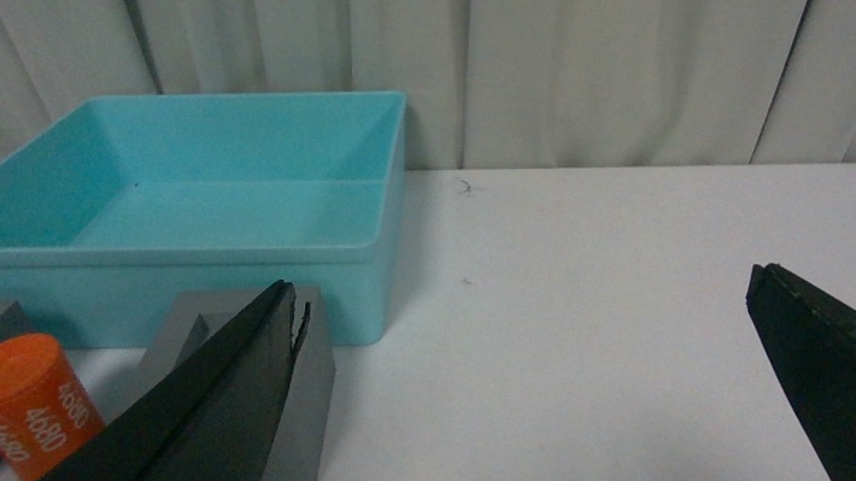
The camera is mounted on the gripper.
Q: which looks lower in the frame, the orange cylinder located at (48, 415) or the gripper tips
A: the orange cylinder located at (48, 415)
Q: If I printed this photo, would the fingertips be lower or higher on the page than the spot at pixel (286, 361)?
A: higher
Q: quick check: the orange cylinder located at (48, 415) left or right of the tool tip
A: left
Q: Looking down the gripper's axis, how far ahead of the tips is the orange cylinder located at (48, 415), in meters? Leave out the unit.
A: 0.119
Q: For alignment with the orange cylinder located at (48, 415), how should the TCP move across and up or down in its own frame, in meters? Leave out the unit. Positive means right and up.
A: (-0.231, -0.206)
